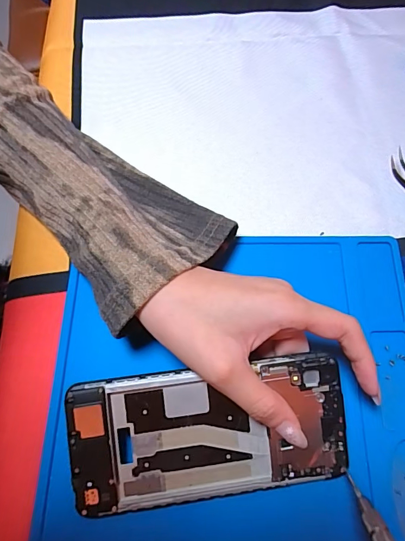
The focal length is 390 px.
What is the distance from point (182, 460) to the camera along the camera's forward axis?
0.222 meters

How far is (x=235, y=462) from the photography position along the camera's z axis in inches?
8.75

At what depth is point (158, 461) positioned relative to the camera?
22.3cm

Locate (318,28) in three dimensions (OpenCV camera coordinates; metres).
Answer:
(0.110, -0.228, 0.345)

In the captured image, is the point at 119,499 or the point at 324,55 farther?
the point at 324,55

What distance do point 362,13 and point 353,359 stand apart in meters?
0.336

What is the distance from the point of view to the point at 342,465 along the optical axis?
8.56 inches

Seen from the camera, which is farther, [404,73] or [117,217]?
[404,73]

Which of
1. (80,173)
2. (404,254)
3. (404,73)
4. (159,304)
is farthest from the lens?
(404,73)

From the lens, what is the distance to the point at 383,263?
10.33 inches

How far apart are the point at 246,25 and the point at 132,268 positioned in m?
0.279

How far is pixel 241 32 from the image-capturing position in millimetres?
349

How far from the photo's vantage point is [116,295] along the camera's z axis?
21.6 centimetres

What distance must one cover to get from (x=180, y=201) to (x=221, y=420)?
0.482ft

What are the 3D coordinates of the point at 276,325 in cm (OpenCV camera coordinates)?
(3.8, 2.8, 19.7)

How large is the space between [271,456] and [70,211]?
0.182 m

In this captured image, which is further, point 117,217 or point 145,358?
point 145,358

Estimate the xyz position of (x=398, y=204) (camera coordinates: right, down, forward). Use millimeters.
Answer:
(150, -51, 280)

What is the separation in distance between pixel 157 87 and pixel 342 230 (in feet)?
0.664

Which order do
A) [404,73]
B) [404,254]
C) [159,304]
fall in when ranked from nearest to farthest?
[159,304] → [404,254] → [404,73]

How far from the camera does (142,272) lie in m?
0.211

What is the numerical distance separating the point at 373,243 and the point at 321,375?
110 millimetres

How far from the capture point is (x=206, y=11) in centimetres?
35.4
